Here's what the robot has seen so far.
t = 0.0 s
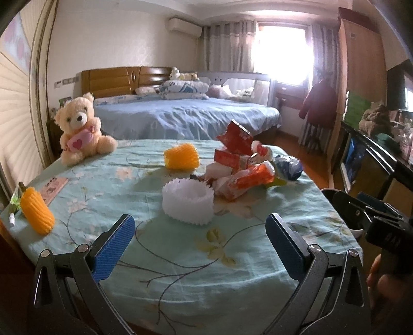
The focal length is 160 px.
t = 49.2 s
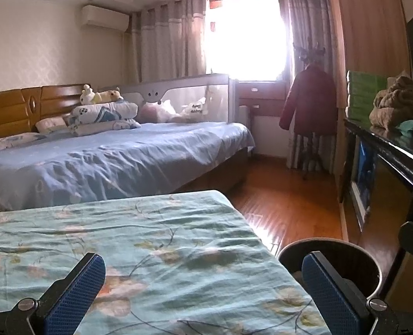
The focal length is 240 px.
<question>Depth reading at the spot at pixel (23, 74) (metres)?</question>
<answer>The camera sees the spot at pixel (23, 74) at a depth of 1.998 metres.</answer>
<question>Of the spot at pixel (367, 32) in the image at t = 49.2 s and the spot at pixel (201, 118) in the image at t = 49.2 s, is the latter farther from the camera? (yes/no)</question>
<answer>Yes</answer>
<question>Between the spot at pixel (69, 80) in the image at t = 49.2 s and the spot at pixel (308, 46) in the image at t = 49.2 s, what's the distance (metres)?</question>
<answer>The Euclidean distance from the spot at pixel (69, 80) in the image at t = 49.2 s to the spot at pixel (308, 46) in the image at t = 49.2 s measures 2.876 metres.</answer>
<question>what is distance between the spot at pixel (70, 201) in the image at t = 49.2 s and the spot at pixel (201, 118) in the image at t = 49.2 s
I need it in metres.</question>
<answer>The spot at pixel (201, 118) in the image at t = 49.2 s lies at a distance from the spot at pixel (70, 201) in the image at t = 49.2 s of about 1.802 metres.</answer>
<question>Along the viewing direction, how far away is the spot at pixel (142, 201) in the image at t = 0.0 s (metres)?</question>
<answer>From where the picture was taken, the spot at pixel (142, 201) in the image at t = 0.0 s is about 0.279 metres away.</answer>
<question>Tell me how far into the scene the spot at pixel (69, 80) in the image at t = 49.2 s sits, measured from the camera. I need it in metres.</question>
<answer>From the lens, the spot at pixel (69, 80) in the image at t = 49.2 s is about 2.607 metres away.</answer>
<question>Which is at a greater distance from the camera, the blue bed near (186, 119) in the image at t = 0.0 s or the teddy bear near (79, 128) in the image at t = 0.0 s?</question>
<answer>From the camera's viewpoint, the farther of the blue bed near (186, 119) in the image at t = 0.0 s and the teddy bear near (79, 128) in the image at t = 0.0 s is the blue bed.</answer>
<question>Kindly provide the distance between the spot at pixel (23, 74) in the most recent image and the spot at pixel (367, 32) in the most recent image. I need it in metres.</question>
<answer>Straight-line distance, the spot at pixel (23, 74) in the most recent image to the spot at pixel (367, 32) in the most recent image: 3.326 metres.</answer>
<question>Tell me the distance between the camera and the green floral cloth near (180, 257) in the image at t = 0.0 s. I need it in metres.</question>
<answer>The image puts the green floral cloth near (180, 257) in the image at t = 0.0 s at a depth of 0.185 metres.</answer>
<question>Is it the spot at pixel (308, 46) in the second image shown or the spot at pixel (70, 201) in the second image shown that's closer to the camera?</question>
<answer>Of the spot at pixel (308, 46) in the second image shown and the spot at pixel (70, 201) in the second image shown, the shallower in depth is the spot at pixel (70, 201) in the second image shown.</answer>
